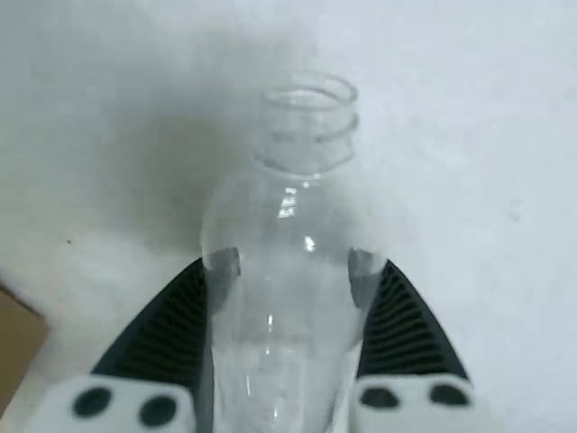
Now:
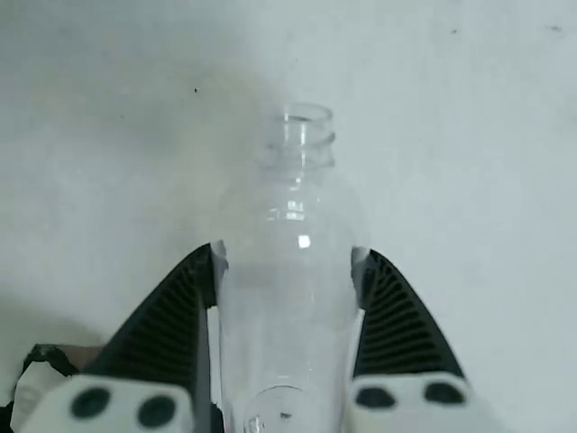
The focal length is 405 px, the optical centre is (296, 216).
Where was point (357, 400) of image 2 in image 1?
on the gripper
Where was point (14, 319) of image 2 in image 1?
out of view
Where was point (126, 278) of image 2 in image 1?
out of view
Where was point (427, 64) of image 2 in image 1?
out of view
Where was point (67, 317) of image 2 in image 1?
out of view
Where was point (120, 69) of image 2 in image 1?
[290, 327]
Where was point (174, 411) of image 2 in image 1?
on the gripper
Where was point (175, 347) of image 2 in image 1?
on the gripper
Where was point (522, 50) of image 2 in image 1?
out of view
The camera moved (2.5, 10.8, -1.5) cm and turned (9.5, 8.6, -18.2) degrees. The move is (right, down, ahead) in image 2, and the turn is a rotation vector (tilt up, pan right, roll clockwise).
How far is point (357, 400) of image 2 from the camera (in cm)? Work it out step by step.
Match in image 1: it moves with the camera, so can't triangulate
Estimated depth ≈ 7.6 cm
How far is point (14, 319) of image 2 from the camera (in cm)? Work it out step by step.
Match in image 1: out of view, so can't triangulate
Estimated depth ≈ 20.6 cm
